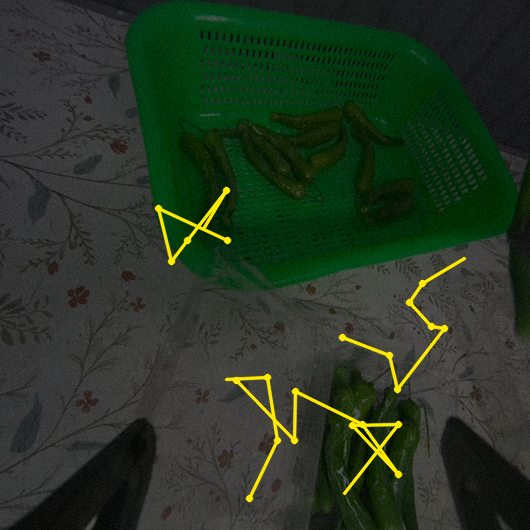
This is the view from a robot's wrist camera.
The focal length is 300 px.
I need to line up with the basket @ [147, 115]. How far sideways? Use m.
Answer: left: 0.106
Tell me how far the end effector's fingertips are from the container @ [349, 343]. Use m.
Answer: 0.222
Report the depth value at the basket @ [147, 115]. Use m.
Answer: 0.214
